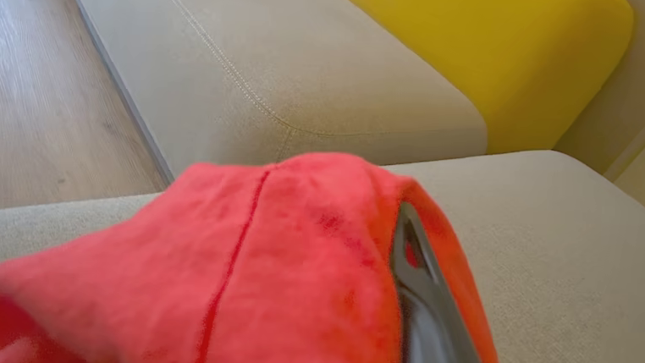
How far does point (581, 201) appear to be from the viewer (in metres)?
0.565

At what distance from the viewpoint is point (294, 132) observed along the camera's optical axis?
55.4 cm

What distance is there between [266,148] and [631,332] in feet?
1.492

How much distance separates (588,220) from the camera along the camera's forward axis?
20.93 inches

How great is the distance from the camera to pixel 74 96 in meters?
1.014

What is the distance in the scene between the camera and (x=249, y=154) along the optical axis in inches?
22.55

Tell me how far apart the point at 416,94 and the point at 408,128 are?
0.084 metres

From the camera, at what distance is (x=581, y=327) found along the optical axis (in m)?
0.363

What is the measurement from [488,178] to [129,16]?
765mm

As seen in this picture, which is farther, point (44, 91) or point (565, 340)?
point (44, 91)

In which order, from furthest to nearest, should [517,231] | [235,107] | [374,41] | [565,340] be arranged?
[374,41] > [235,107] > [517,231] > [565,340]

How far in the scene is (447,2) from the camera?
0.893 metres

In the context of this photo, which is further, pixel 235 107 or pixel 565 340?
pixel 235 107

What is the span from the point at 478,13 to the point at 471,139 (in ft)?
0.929

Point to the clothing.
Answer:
(224, 284)

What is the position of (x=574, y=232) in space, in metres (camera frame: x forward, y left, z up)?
(0.492, -0.313, -0.065)

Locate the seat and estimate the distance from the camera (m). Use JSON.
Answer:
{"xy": [603, 252], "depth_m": 0.477}

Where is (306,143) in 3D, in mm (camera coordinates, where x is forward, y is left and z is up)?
(559, 20, 50)

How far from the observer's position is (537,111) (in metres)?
0.843
